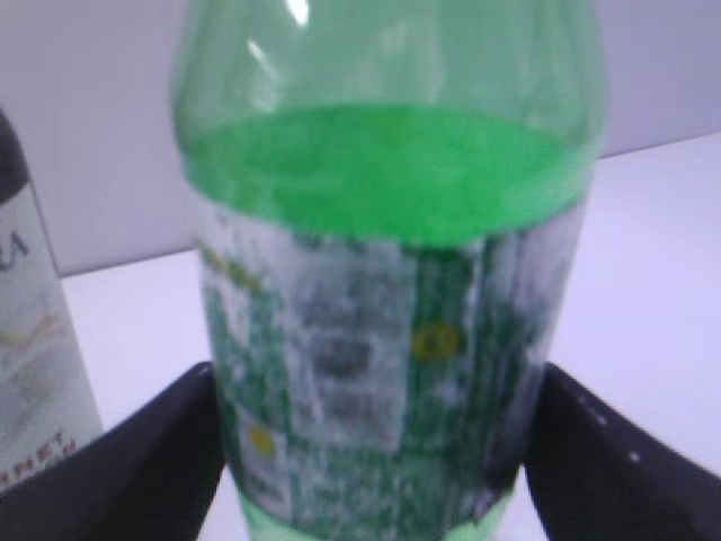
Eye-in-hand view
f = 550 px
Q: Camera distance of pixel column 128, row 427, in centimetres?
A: I'd say 8.9 centimetres.
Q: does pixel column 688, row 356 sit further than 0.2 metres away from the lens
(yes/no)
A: yes
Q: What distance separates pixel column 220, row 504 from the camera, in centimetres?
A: That's 19.5 centimetres.
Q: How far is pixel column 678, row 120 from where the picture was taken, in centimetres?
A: Pixel column 678, row 120 sits about 57.9 centimetres away.
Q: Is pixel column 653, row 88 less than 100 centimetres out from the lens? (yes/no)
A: yes
